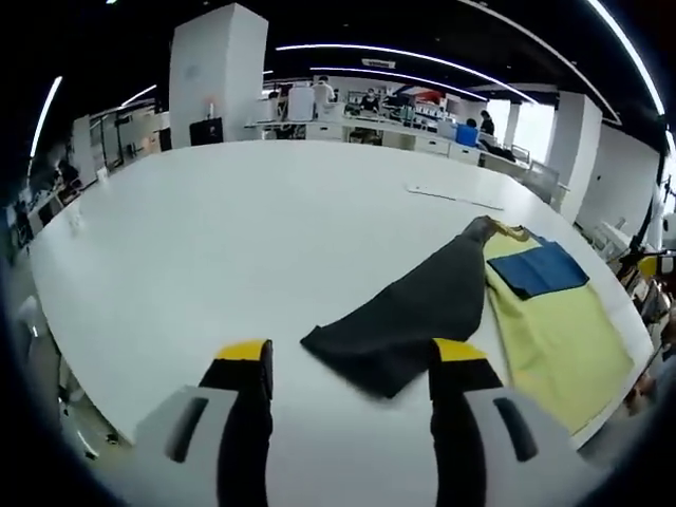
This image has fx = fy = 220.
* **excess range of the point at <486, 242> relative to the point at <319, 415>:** 21.3 cm
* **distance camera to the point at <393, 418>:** 13.1 cm
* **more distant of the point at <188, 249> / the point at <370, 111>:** the point at <370, 111>
